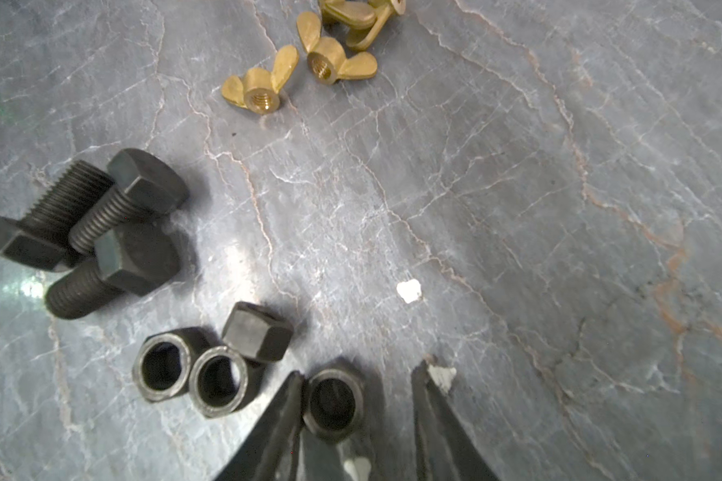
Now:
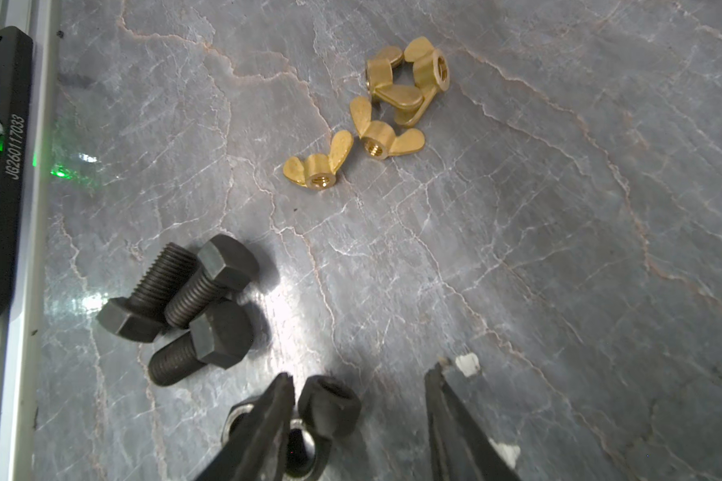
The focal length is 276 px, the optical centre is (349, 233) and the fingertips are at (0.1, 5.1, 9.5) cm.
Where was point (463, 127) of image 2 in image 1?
[418, 57]
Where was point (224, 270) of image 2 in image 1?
[139, 182]
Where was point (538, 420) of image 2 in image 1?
[476, 342]
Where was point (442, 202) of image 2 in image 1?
[392, 131]
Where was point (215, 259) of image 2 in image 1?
[129, 171]
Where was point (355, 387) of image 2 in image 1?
[291, 317]
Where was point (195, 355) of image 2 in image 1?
[99, 276]
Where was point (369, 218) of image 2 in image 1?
[315, 145]
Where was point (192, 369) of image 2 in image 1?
[102, 298]
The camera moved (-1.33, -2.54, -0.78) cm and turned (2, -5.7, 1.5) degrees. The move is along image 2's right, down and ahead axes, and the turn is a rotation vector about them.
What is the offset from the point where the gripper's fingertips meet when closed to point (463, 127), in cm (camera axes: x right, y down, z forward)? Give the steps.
Same point in image 1: (418, 57)
Lens distortion: small
Without the rotation = (418, 57) rotated by (-2, 5.7, -1.5) degrees = (442, 63)
Parallax in y = 63 − 127 = -64 px
Pixels from centre = 63 − 233 = -170 px
Depth = (focal length × move down − pixels from centre × move ahead) / parallax = (276 × (-2.54) − (-170) × (-0.78)) / (-64) = (-701.04 − 132.6) / (-64) = -833.64 / (-64) = 13.0 cm
Right of the camera ≈ 5.4 cm
Down from the camera ≈ -4.6 cm
From the fingertips = (right, down, depth) − fingertips = (5.4, -4.6, 13.0) − (0.1, 5.1, 9.5) = (5.3, -9.7, 3.5) cm
Between the fingers? no
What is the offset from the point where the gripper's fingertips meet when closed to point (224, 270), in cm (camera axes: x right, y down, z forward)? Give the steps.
Same point in image 1: (139, 182)
Lens distortion: small
Without the rotation = (139, 182) rotated by (-2, 5.7, -1.5) degrees = (179, 200)
Parallax in y = 200 − 270 = -70 px
Pixels from centre = 200 − 233 = -33 px
Depth = (focal length × move down − pixels from centre × move ahead) / parallax = (276 × (-2.54) − (-33) × (-0.78)) / (-70) = (-701.04 − 25.74) / (-70) = -726.78 / (-70) = 10.4 cm
Right of the camera = (x − centre x) × depth / focal length = (224 − 349) × 10.4 / 276 = -4.7 cm
Down from the camera = (y − centre y) × depth / focal length = (270 − 233) × 10.4 / 276 = 1.4 cm
From the fingertips = (right, down, depth) − fingertips = (-4.7, 1.4, 10.4) − (0.1, 5.1, 9.5) = (-4.8, -3.7, 0.9) cm
Between the fingers? no
